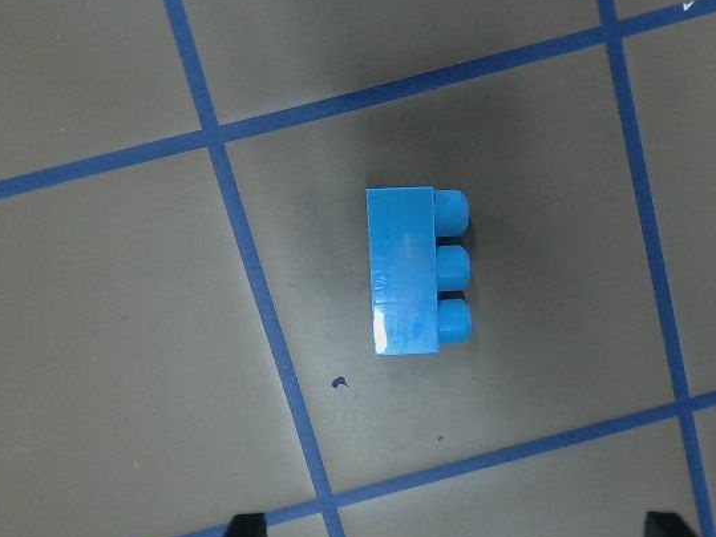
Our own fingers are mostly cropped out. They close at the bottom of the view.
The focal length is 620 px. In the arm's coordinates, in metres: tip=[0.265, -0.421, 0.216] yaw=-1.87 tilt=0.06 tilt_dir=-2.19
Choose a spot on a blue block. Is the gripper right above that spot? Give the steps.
Blue block: pixel (409, 267)
Spot straight below the gripper: (416, 359)
Gap right in the image: about -0.003 m
Gap up in the image: about 0.053 m
Image right, in the arm's axes = (cos(yaw), sin(yaw)) = (cos(-1.87), sin(-1.87)) = (-0.295, -0.956)
Image up, in the arm's axes = (-sin(yaw), cos(yaw)) = (0.956, -0.295)
Move = gap right * image right + gap up * image up = -0.003 * (-0.295, -0.956) + 0.053 * (0.956, -0.295) = (0.052, -0.013) m
New position = tip + move = (0.265, -0.421) + (0.052, -0.013) = (0.317, -0.434) m
Distance to move = sqrt(0.052^2 + (-0.013)^2) = 0.054 m
Lined up (within 0.02 m)? 0.054 >= 0.02, so no
